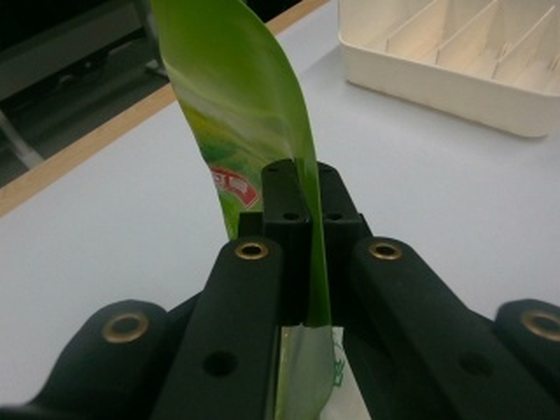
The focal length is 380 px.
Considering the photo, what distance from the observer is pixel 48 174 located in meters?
0.414

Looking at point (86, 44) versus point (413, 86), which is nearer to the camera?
point (413, 86)

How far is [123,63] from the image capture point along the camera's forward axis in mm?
2104

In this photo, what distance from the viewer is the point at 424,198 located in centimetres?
30.6

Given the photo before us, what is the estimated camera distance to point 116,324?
0.197 ft

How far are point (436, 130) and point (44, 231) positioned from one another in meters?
0.370

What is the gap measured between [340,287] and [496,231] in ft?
0.775

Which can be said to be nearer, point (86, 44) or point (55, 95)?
point (86, 44)

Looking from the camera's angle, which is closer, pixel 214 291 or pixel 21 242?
pixel 214 291

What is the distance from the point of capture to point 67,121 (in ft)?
5.767

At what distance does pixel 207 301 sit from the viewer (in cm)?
6.3

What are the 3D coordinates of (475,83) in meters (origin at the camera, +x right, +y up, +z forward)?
(0.167, 0.109, 0.327)

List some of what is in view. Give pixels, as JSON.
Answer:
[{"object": "green film", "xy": [252, 114]}]

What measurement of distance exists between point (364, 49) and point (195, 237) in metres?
0.249

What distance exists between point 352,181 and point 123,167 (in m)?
0.227

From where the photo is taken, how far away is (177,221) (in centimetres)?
32.0

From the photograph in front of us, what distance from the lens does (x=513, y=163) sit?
12.69 inches

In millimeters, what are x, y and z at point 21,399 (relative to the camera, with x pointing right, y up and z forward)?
(-162, -119, 234)
